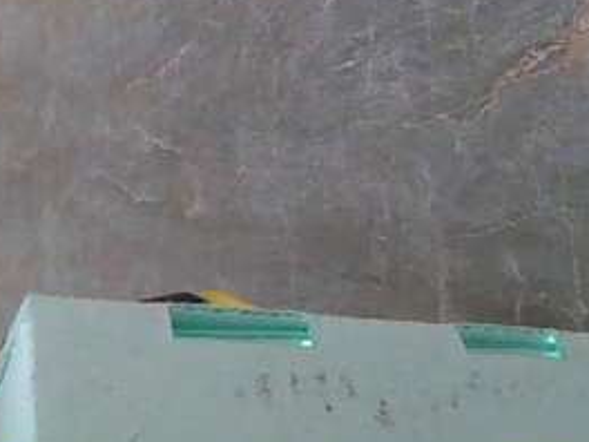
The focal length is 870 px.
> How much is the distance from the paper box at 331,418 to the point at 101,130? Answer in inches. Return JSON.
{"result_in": 10.6}
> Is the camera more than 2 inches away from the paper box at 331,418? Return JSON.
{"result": true}
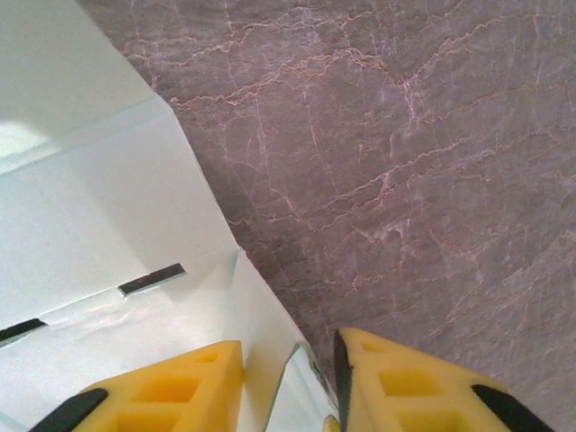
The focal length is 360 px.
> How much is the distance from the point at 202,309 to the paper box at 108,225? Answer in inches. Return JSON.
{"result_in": 2.2}
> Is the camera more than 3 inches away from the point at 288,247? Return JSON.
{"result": true}
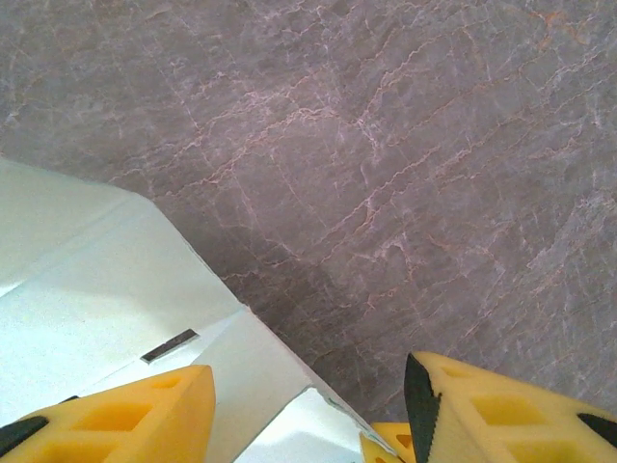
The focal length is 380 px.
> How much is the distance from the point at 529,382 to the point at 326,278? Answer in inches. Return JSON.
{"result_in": 7.8}
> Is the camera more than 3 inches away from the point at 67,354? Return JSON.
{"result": true}
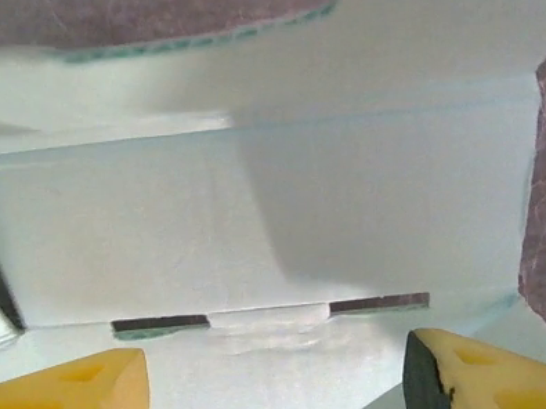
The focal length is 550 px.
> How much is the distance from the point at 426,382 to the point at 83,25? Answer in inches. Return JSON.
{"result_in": 5.0}
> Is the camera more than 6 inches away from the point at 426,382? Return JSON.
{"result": false}
